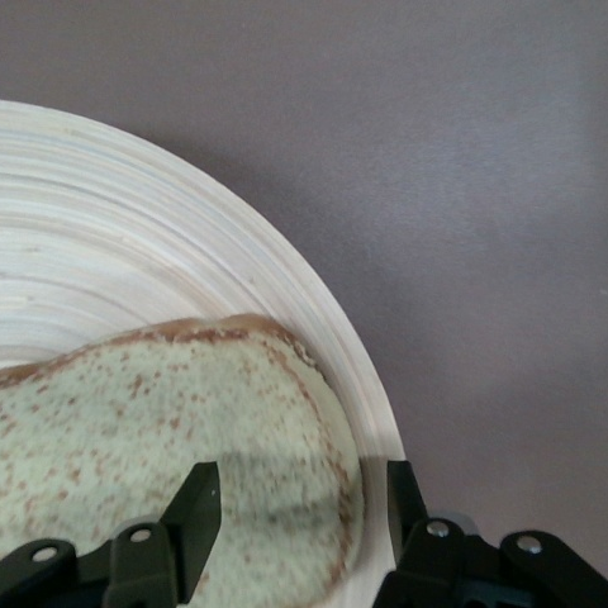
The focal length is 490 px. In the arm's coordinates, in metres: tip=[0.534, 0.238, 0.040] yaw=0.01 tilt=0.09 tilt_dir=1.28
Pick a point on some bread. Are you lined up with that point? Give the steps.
Bread: pixel (69, 446)
Spot straight below the gripper: (302, 484)
Gap right in the image: about -0.078 m
Gap up in the image: about 0.014 m
Image right, in the arm's axes = (cos(yaw), sin(yaw)) = (cos(0.01), sin(0.01)) = (1.000, 0.010)
Image up, in the arm's axes = (-sin(yaw), cos(yaw)) = (-0.010, 1.000)
Move = gap right * image right + gap up * image up = -0.078 * (1.000, 0.010) + 0.014 * (-0.010, 1.000) = (-0.078, 0.013) m
Target = tip + move = (0.534, 0.238) + (-0.078, 0.013) = (0.456, 0.251) m
Distance to move = sqrt((-0.078)^2 + 0.013^2) = 0.079 m
Lined up (within 0.02 m)? 0.079 >= 0.02, so no
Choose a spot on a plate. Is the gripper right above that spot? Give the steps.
Plate: pixel (74, 233)
Spot straight below the gripper: (302, 484)
Gap right in the image: about -0.075 m
Gap up in the image: about 0.085 m
Image right, in the arm's axes = (cos(yaw), sin(yaw)) = (cos(0.01), sin(0.01)) = (1.000, 0.010)
Image up, in the arm's axes = (-sin(yaw), cos(yaw)) = (-0.010, 1.000)
Move = gap right * image right + gap up * image up = -0.075 * (1.000, 0.010) + 0.085 * (-0.010, 1.000) = (-0.076, 0.084) m
Target = tip + move = (0.534, 0.238) + (-0.076, 0.084) = (0.458, 0.322) m
Distance to move = sqrt((-0.076)^2 + 0.084^2) = 0.113 m
Lined up (within 0.02 m)? 0.113 >= 0.02, so no
